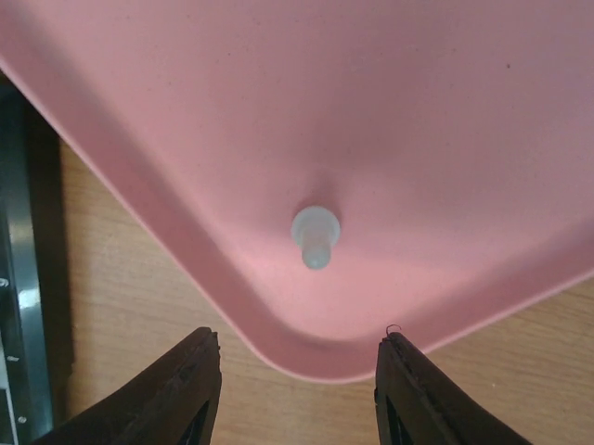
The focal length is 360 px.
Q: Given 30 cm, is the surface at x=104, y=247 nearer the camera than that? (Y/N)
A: Y.
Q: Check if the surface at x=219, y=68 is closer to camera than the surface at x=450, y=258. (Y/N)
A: Y.
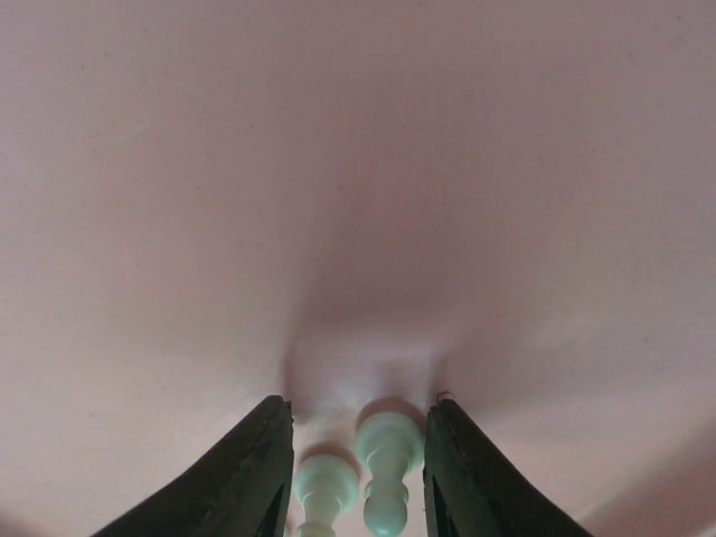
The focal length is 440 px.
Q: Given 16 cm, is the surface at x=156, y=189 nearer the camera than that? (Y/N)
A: Y.
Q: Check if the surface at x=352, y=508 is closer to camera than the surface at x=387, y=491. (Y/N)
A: N.
